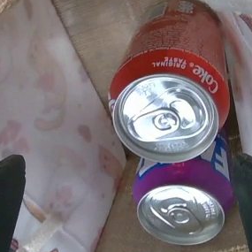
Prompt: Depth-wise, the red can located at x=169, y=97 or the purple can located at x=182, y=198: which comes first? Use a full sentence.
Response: Looking at the red can located at x=169, y=97 and the purple can located at x=182, y=198, what sits nearer the lens is the red can.

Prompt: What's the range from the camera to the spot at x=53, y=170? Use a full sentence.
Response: The spot at x=53, y=170 sits 24.1 cm from the camera.

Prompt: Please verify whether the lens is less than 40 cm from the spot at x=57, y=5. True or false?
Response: True.

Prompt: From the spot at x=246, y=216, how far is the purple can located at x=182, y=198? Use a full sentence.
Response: The distance of the spot at x=246, y=216 from the purple can located at x=182, y=198 is about 7.5 cm.

